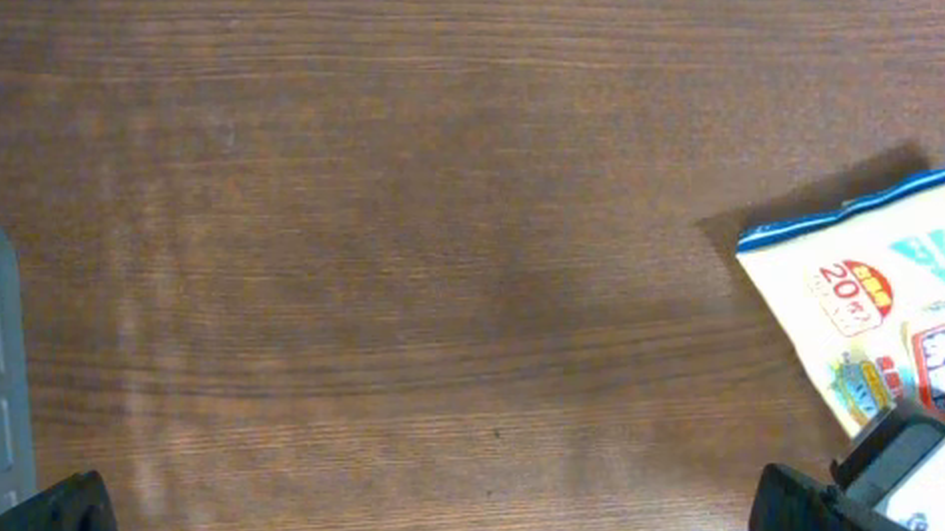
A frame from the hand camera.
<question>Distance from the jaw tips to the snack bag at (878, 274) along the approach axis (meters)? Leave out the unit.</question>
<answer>0.211</answer>
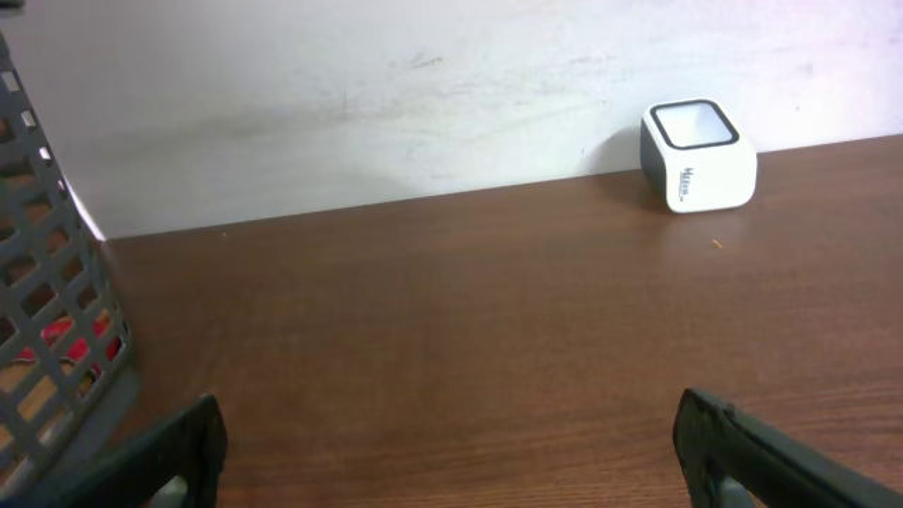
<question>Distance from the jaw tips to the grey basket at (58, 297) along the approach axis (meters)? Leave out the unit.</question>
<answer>0.180</answer>
